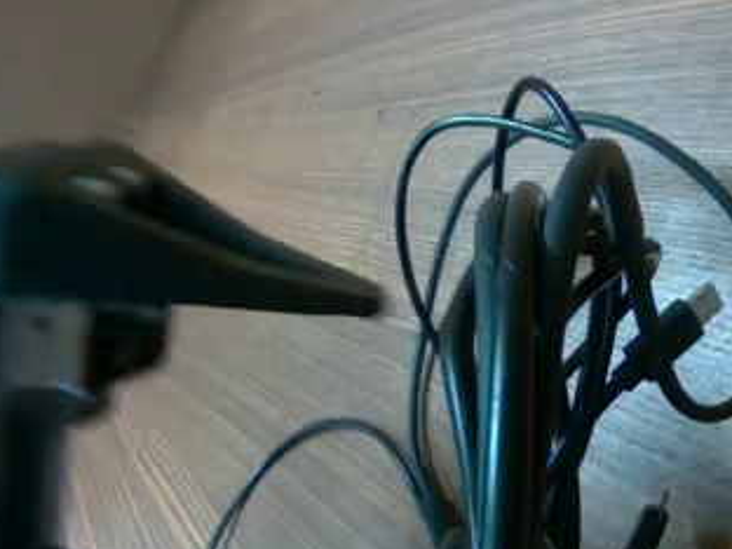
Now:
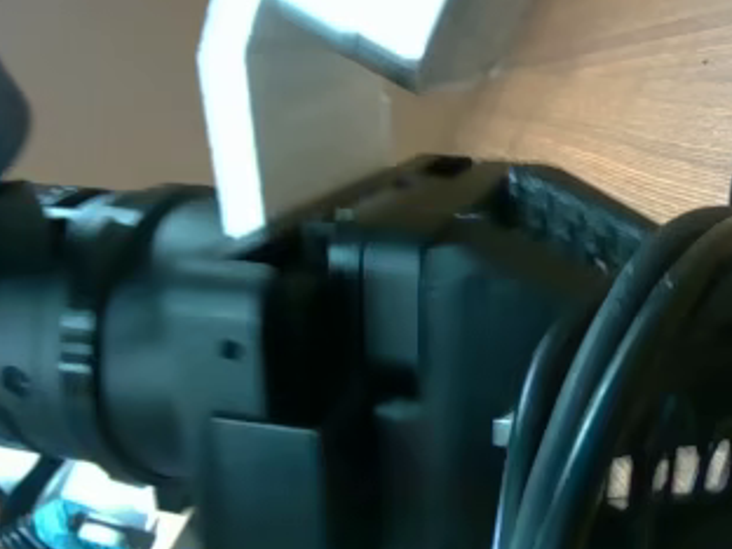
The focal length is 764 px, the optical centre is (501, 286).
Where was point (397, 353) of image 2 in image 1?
moved
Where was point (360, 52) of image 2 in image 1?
moved
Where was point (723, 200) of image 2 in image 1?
[338, 223]
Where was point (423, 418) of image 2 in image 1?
moved
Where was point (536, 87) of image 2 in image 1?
[172, 132]
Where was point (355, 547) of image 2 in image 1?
moved
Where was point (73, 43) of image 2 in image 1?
out of view
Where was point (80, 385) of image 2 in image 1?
out of view
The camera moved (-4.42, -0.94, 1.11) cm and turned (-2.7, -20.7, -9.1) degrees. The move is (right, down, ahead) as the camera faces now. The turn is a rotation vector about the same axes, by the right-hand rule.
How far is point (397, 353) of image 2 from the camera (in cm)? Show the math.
Match in image 1: it moved, so can't triangulate
Estimated depth ~ 10.4 cm
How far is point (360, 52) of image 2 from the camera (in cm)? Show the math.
Match in image 1: it moved, so can't triangulate
Estimated depth ~ 10.0 cm
